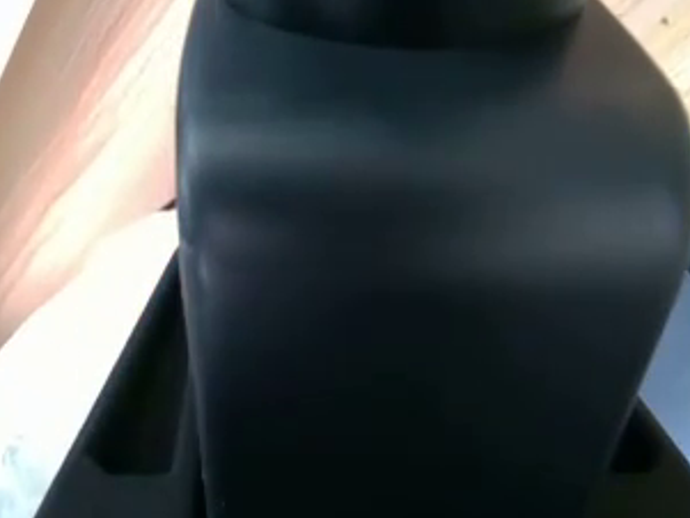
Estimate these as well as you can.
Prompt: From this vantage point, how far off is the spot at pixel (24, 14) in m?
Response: 0.310 m

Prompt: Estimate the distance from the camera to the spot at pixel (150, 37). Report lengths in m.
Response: 0.451 m

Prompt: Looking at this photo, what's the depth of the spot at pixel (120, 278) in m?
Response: 0.384 m

